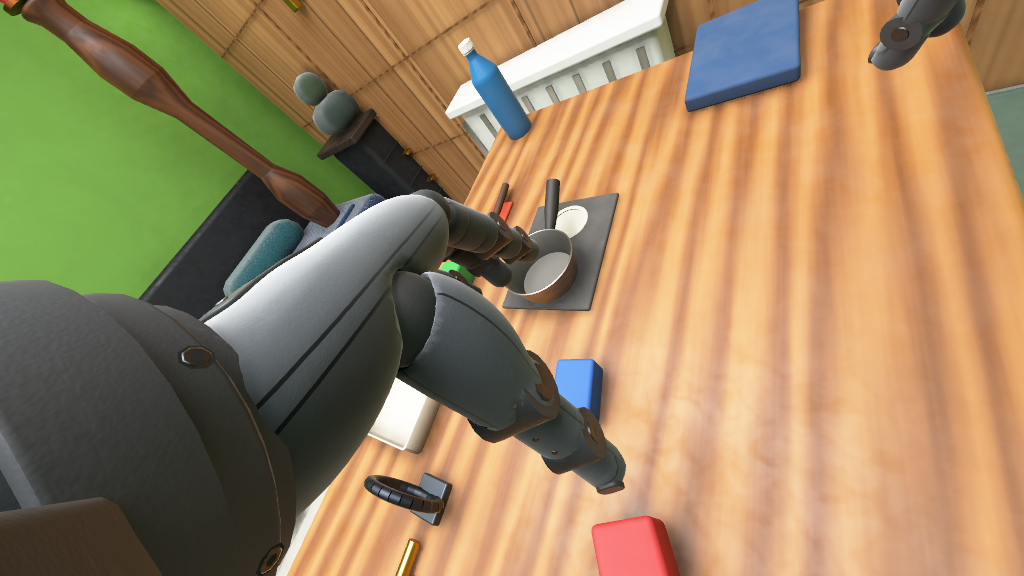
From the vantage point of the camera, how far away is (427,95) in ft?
5.452

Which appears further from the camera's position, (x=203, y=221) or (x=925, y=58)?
(x=203, y=221)

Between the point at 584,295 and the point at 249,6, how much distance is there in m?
2.019

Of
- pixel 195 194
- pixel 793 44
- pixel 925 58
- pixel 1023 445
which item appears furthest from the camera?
pixel 195 194

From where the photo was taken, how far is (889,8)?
49.7 centimetres

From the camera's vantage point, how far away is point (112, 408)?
0.037m

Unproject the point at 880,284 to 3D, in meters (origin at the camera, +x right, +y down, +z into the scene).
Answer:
(0.351, -0.003, 0.342)

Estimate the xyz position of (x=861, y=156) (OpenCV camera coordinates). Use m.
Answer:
(0.402, -0.151, 0.414)

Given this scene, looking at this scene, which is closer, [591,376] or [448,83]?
[591,376]

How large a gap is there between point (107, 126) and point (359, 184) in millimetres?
1345

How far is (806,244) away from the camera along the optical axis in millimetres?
397

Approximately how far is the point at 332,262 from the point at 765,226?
1.638ft

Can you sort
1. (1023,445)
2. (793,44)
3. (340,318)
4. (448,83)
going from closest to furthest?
(340,318) < (1023,445) < (793,44) < (448,83)

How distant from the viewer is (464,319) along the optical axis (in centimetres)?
8.9

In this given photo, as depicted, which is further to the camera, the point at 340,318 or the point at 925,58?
the point at 925,58

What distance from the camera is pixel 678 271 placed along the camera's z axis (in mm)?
464

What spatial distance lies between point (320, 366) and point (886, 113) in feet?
2.087

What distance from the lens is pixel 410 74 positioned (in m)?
1.591

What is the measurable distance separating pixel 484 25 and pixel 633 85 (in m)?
0.857

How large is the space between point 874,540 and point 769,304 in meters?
0.207

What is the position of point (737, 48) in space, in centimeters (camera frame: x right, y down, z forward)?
(36.5, -38.8, 58.2)

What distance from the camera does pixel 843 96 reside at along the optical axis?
466 millimetres

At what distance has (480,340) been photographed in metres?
0.091
